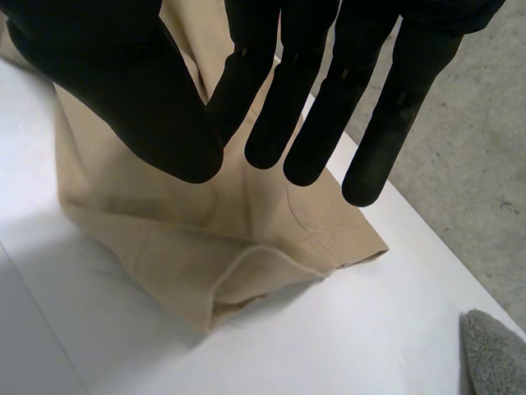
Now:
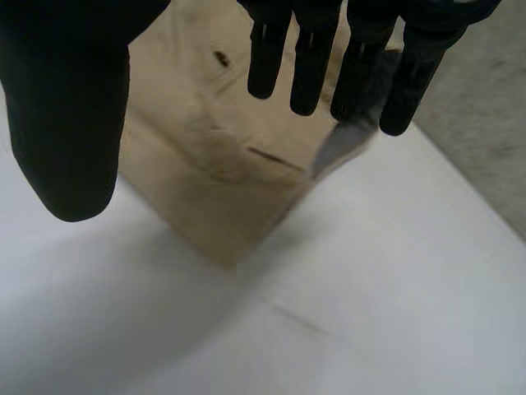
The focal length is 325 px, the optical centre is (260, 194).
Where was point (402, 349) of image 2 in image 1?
[286, 315]
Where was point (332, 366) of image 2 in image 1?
[183, 343]
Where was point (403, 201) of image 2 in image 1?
hidden
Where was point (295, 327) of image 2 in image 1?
[129, 295]
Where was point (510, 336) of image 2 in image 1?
[405, 294]
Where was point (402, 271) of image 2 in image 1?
[292, 231]
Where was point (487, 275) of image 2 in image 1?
[384, 238]
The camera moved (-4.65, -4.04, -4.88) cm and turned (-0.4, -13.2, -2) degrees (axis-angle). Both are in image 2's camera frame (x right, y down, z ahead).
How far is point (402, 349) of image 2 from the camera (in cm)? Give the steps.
In image 1: (286, 315)
Lens distortion: small
Without the rotation = (286, 315) rotated by (0.4, 13.2, 2) degrees = (359, 320)
Disparity in x = 359 - 402 = -43 px
Pixels from centre = 359 - 260 = 99 px
Depth = (focal length · move right - pixels from centre · move ahead) / disparity = (325 · (-4.65) - 99 · (-4.88)) / (-43) = (-1511.25 - (-483.12)) / (-43) = -1028.13 / (-43) = 23.9 cm
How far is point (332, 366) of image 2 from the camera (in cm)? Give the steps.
In image 1: (183, 343)
Lens distortion: small
Without the rotation = (183, 343) rotated by (0.4, 13.2, 2) degrees = (254, 335)
Disparity in x = 254 - 332 = -78 px
Pixels from centre = 254 - 260 = -6 px
Depth = (focal length · move right - pixels from centre · move ahead) / disparity = (325 · (-4.65) - (-6) · (-4.88)) / (-78) = (-1511.25 - 29.28) / (-78) = -1540.53 / (-78) = 19.8 cm
